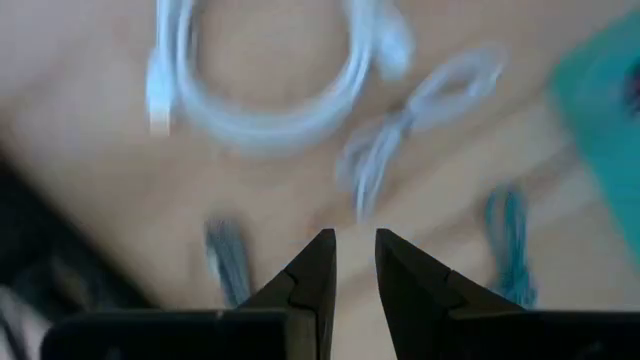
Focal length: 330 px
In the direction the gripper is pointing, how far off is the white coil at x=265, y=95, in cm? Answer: I'd say 11.9 cm.
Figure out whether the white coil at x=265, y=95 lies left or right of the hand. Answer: Left!
